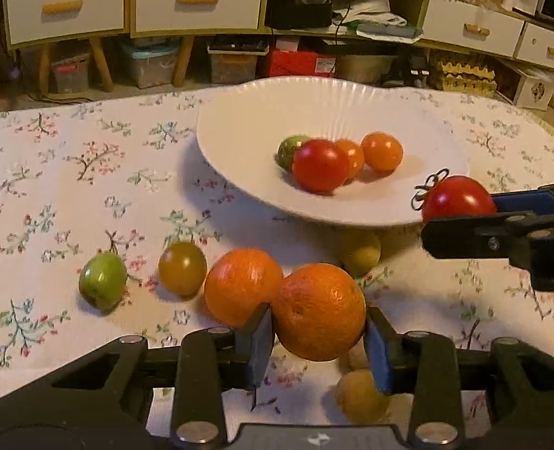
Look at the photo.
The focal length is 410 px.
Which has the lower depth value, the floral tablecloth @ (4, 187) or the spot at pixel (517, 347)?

The closer one is the spot at pixel (517, 347).

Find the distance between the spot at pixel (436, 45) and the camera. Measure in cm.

Around 122.8 cm.

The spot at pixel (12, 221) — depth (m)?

I'd estimate 0.253 m.

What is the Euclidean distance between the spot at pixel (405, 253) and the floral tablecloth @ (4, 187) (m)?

That's roughly 0.316 m.

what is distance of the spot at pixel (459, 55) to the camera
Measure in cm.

I'd say 133.2 cm.

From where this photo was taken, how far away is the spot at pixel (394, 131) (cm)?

It's roughly 34.6 cm from the lens.

